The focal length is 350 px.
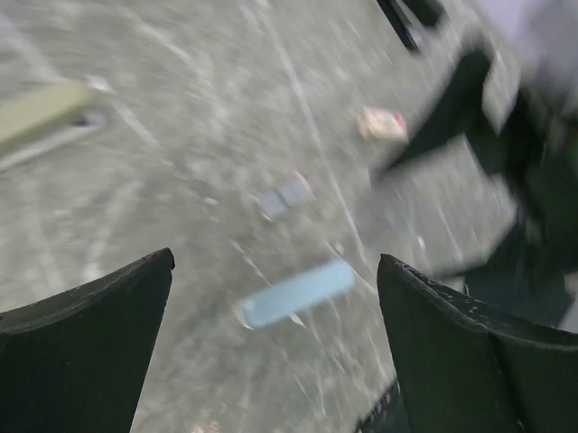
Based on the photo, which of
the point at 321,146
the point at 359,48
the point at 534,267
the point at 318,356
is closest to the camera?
the point at 534,267

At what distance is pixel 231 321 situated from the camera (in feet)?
1.055

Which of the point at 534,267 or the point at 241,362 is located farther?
the point at 241,362

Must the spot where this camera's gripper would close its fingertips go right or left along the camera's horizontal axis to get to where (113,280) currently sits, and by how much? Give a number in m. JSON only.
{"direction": "left", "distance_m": 0.048}

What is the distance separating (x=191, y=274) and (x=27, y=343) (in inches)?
10.24

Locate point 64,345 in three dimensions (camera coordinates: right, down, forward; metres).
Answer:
(-0.050, 0.028, 0.078)

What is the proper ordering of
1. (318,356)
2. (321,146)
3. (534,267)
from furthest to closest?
(321,146) → (318,356) → (534,267)

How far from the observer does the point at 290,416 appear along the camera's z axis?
31.3 cm

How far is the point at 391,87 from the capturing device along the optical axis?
1.554ft

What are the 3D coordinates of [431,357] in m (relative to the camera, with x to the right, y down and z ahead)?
(0.038, 0.037, 0.094)

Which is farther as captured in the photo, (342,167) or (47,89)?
(342,167)

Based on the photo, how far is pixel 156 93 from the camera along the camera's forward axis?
1.198 feet

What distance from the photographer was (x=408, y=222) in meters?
0.416

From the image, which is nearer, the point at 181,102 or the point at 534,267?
the point at 534,267

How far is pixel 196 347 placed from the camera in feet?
1.004

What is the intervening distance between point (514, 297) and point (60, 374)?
1.584ft

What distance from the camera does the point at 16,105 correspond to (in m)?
0.276

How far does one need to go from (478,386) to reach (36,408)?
0.090 m

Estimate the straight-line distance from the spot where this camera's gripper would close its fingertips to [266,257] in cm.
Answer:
20.2

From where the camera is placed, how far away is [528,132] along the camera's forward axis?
0.209 m

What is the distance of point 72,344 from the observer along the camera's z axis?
0.081 meters

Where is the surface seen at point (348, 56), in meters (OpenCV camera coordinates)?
(0.080, -0.215, 0.466)

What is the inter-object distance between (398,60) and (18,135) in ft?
1.495

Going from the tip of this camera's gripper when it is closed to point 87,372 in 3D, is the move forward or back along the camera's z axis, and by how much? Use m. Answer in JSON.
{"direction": "back", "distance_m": 0.062}

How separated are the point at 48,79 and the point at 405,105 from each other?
1.350 feet

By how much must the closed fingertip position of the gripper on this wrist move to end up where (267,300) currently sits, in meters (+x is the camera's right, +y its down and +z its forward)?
(-0.012, 0.055, 0.164)
